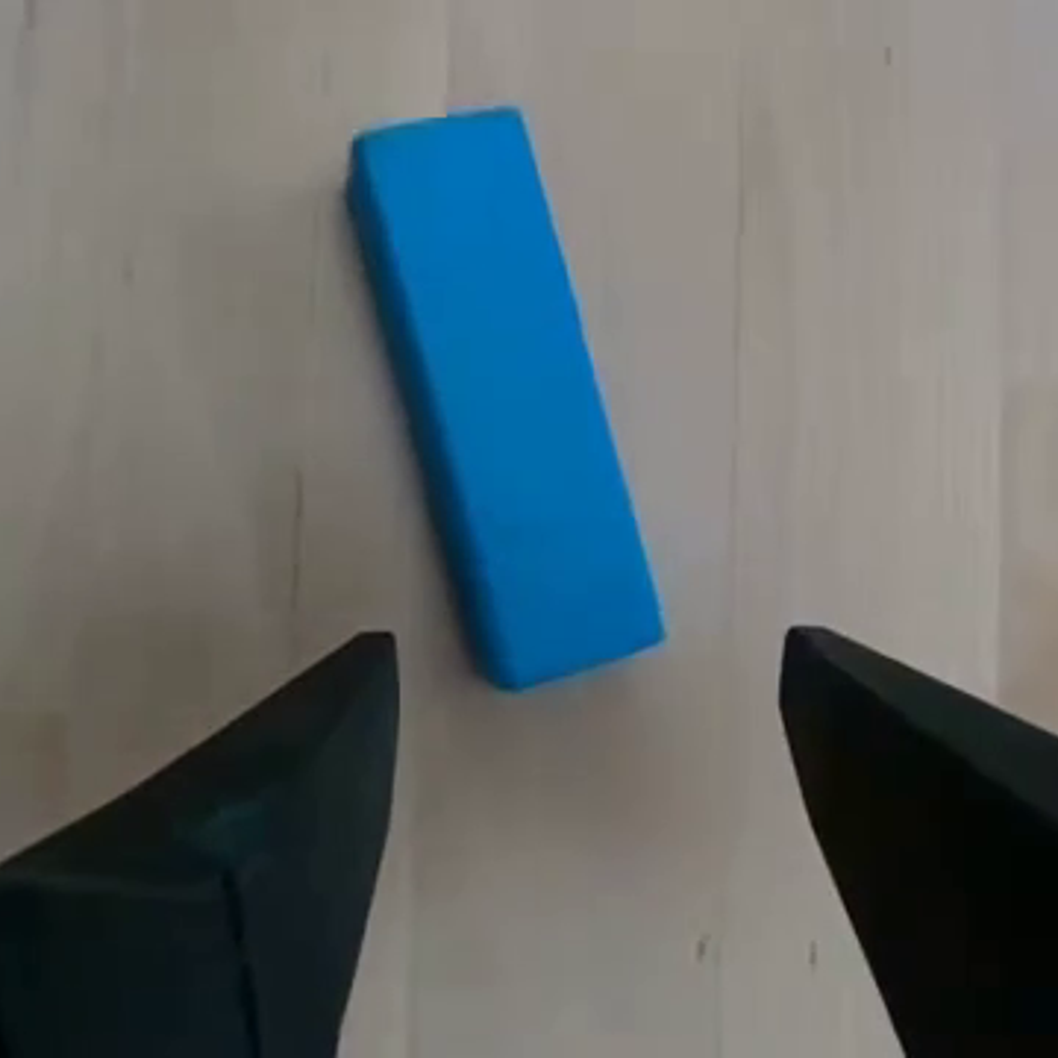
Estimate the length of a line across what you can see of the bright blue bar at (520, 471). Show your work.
Physical size: about 7.5 cm
Edge pixels: (422, 118), (576, 670)
Size in the image = sqrt((576 - 422)^2 + (670 - 118)^2) = 573 px
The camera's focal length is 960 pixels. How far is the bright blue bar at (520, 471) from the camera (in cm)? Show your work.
Distance from the camera = focal length * physical size / size in the image = 960 * 7.5 / 573 = 12.6 cm
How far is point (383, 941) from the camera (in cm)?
13.3
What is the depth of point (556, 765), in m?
0.14
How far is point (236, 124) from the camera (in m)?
0.14
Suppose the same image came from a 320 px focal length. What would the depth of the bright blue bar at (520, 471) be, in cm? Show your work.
Distance from the camera = focal length * physical size / size in the image = 320 * 7.5 / 573 = 4.2 cm
